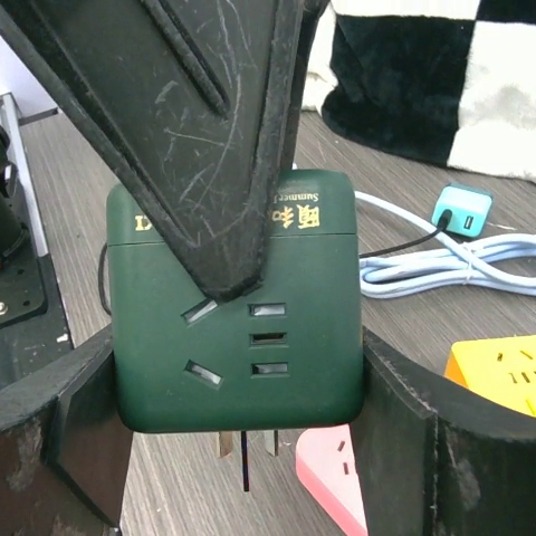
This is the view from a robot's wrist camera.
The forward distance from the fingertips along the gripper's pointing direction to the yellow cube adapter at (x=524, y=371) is 3.5 centimeters.
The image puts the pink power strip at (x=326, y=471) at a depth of 27.2 centimeters.
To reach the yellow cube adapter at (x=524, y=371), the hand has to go right.
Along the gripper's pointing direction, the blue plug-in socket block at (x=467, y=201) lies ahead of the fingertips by 22.0 centimeters.
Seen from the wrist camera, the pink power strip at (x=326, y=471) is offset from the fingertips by 4.5 centimeters right.
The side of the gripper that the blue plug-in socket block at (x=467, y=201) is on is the right.
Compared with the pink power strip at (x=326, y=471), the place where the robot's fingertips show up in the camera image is higher.
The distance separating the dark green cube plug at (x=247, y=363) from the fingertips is 4.6 centimeters.
